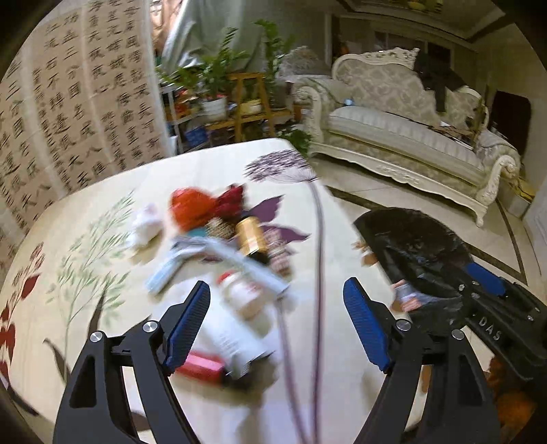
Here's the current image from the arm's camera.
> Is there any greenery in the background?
Yes, potted plants.
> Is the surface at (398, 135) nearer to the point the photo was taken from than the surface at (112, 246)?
No
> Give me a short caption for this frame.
Gripper over a cluttered table in a living room
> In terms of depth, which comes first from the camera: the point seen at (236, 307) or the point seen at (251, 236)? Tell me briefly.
The point seen at (236, 307) is nearer.
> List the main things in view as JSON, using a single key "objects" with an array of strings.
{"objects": ["table with floral cloth", "sofa", "black round container", "potted plants", "patterned curtain", "gripper fingers", "assorted small items on table"]}
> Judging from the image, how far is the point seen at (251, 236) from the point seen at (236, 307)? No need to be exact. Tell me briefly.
~3 in
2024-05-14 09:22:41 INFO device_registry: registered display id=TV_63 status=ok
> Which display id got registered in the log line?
The registered display id is TV_63.
